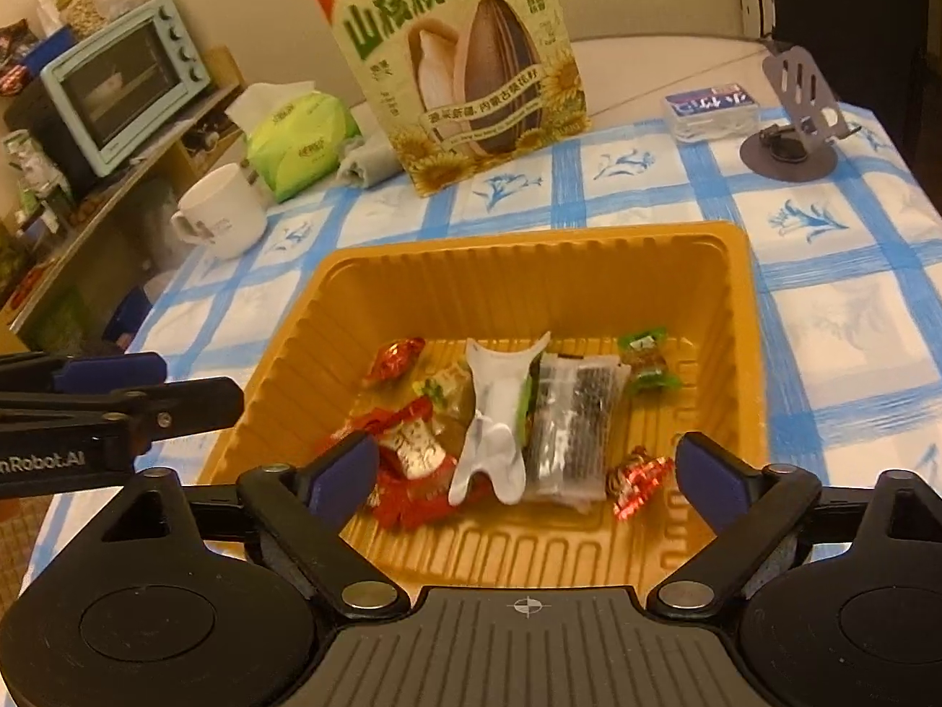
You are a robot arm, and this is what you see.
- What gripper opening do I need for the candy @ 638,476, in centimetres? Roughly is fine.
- 3 cm
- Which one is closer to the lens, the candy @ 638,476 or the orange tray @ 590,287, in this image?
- the candy
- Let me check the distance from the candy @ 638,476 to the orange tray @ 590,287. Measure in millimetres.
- 122 mm
